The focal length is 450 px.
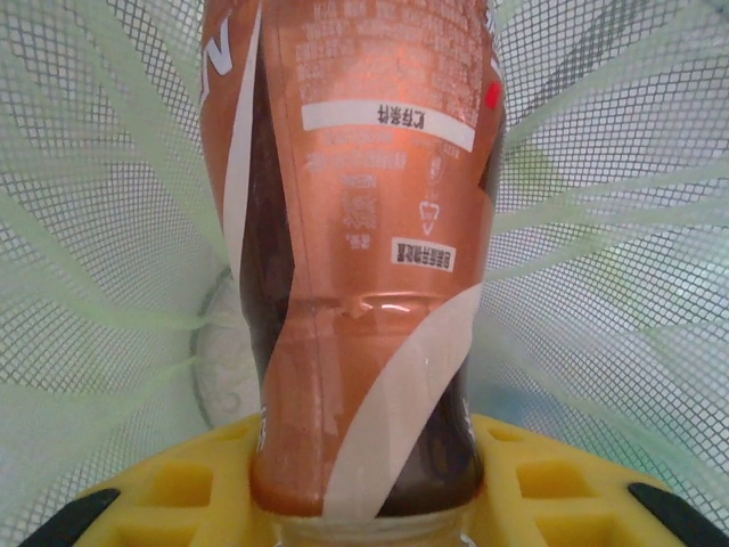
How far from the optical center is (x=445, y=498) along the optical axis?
63mm

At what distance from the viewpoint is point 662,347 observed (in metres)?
0.178

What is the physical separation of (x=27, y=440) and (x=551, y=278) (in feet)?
0.757

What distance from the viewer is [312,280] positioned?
6.3 cm

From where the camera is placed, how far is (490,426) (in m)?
0.082

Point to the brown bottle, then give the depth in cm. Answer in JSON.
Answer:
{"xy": [365, 262], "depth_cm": 6.2}

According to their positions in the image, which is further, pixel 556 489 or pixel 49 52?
pixel 49 52

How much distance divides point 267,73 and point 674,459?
0.179m

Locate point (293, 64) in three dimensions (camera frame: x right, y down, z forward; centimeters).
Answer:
(-1.0, -2.9, 6.3)

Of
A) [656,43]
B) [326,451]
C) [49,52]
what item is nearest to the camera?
[326,451]

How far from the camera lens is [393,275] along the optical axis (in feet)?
0.207

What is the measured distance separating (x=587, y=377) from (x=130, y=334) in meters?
0.220

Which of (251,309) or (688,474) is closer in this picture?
(251,309)

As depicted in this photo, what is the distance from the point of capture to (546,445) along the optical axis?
7.6 centimetres

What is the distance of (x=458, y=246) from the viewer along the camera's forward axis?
2.73 inches

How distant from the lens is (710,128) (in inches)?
6.11

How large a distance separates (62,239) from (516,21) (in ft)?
0.635

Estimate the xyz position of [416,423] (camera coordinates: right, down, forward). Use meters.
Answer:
(0.007, 0.021, 0.063)
